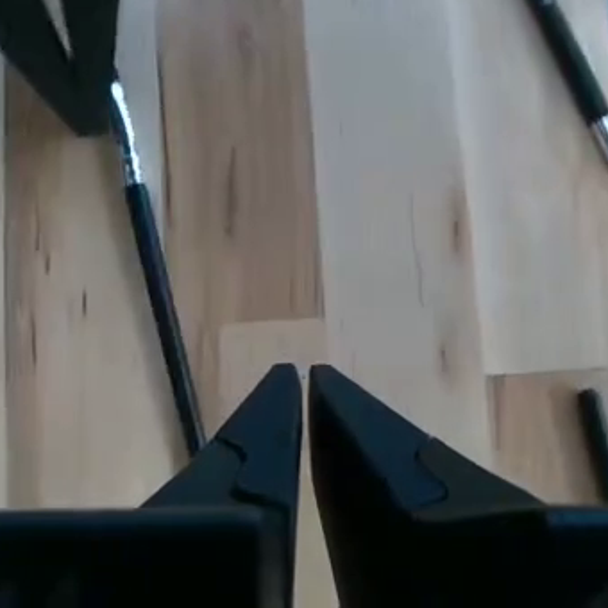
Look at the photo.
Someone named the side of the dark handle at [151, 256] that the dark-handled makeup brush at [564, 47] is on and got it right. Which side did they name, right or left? right
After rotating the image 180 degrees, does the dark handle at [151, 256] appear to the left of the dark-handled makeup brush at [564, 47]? no
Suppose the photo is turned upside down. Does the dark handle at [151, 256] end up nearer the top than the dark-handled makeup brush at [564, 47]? yes
